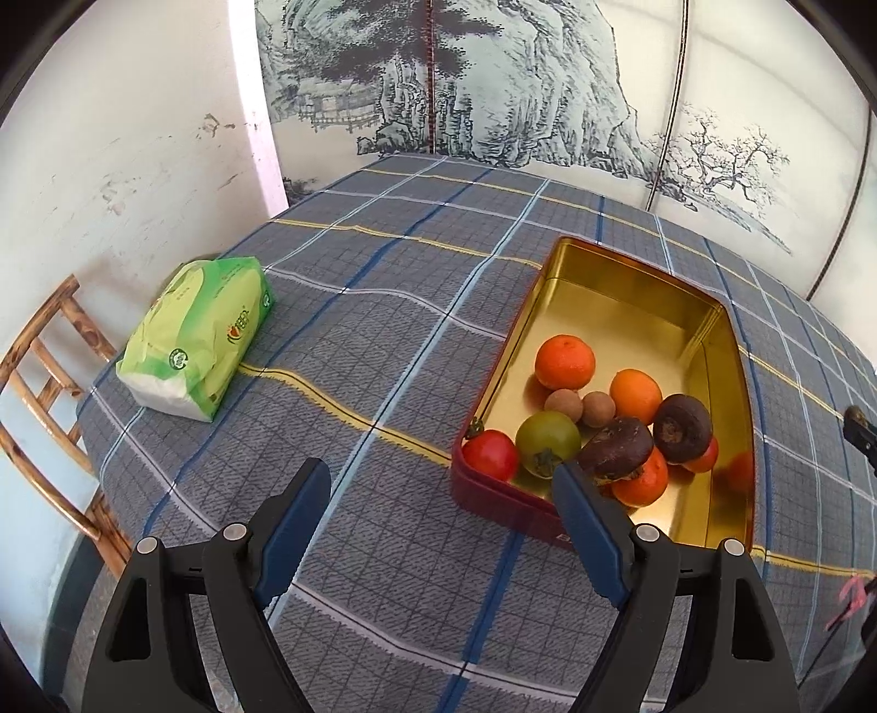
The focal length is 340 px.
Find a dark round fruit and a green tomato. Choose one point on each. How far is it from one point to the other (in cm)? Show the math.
Dark round fruit: at (683, 426), depth ≈ 15.3 cm
Green tomato: at (546, 439), depth ≈ 16.4 cm
Gap in the image plane ≈ 8.4 cm
Depth gap = 16.4 − 15.3 = 1.1 cm
Straight-line distance = √(gap in the image plane² + depth gap²) = √(8.4² + 1.1²) = 8.5 cm
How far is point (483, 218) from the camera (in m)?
0.388
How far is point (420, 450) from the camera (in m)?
0.195
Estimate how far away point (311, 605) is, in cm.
13.3
